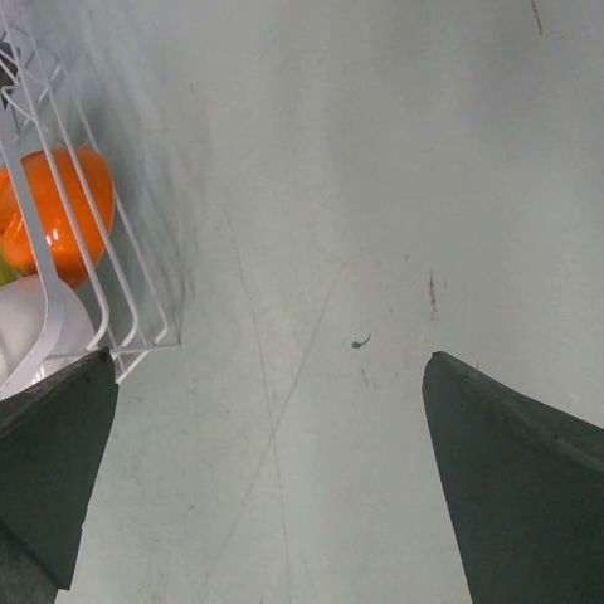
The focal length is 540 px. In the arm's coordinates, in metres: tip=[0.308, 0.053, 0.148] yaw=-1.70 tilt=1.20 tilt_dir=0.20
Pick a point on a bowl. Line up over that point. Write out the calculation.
Bowl: at (4, 223)
Spot straight below the gripper: (459, 380)
Gap right in the image ~ -0.296 m
Gap up in the image ~ 0.118 m
Image right, in the arm's axes = (cos(yaw), sin(yaw)) = (cos(-1.70), sin(-1.70)) = (-0.129, -0.992)
Image up, in the arm's axes = (-sin(yaw), cos(yaw)) = (0.992, -0.129)
Move = gap right * image right + gap up * image up = -0.296 * (-0.129, -0.992) + 0.118 * (0.992, -0.129) = (0.155, 0.278) m
Target = tip + move = (0.308, 0.053) + (0.155, 0.278) = (0.463, 0.331) m
Distance to move = sqrt(0.155**2 + 0.278**2) = 0.318 m
Lined up before the move (within 0.02 m)? 0.318 >= 0.02, so no
